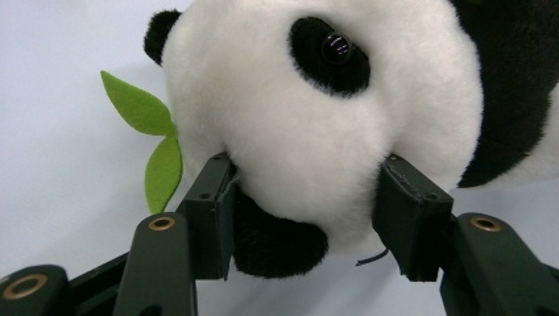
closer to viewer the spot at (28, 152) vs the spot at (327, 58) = The spot at (327, 58)
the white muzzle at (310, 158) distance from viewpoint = 10.9 cm
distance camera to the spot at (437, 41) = 10.2 cm
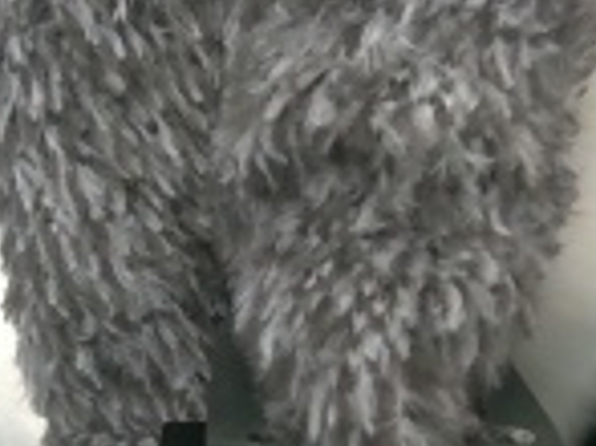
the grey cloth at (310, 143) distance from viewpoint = 8.4 cm
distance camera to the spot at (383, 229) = 8.3 cm
